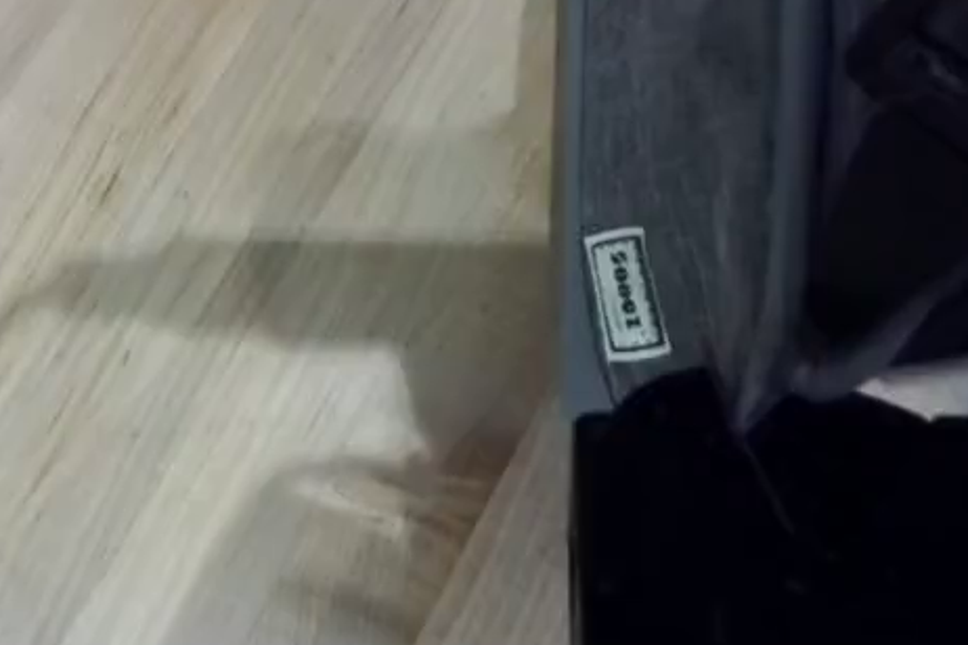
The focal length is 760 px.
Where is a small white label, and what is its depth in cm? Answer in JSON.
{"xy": [635, 338], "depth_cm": 19.5}
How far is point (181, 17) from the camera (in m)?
0.232
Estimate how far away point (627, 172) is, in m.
0.197
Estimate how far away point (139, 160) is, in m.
0.228
